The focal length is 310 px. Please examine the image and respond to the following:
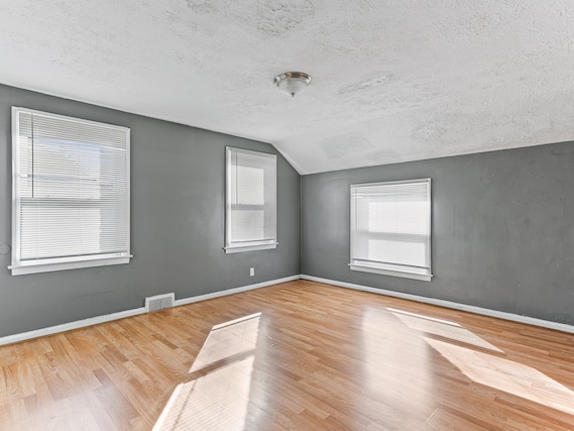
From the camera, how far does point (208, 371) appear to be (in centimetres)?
247

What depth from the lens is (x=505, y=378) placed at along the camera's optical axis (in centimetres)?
245

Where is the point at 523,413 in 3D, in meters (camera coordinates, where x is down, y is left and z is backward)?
(1.24, -1.48, -2.02)

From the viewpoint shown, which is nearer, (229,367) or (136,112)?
(229,367)

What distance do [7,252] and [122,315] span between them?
4.41ft

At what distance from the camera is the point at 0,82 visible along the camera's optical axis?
9.39ft

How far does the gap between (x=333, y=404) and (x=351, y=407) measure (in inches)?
4.6

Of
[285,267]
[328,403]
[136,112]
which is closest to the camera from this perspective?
[328,403]

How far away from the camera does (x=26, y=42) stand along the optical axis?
7.19 feet

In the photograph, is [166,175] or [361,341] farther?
[166,175]

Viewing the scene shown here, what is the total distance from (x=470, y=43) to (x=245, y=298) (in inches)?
154

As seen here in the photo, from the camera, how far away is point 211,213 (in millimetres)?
4621

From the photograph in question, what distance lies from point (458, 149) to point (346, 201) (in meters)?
1.87

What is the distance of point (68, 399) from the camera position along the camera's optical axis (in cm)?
206

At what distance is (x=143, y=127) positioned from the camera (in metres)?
3.90

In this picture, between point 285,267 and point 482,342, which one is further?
point 285,267

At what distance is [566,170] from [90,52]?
4777mm

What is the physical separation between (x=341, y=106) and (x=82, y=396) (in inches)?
140

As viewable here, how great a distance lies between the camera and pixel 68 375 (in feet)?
7.71

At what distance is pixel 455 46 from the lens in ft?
7.60

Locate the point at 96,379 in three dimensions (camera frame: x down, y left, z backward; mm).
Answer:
(1251, 1461, -2317)

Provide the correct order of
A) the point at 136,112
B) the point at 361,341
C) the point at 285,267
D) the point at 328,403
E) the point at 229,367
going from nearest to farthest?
the point at 328,403
the point at 229,367
the point at 361,341
the point at 136,112
the point at 285,267

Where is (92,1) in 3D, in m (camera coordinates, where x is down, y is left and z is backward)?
(-1.25, 1.14, -1.76)
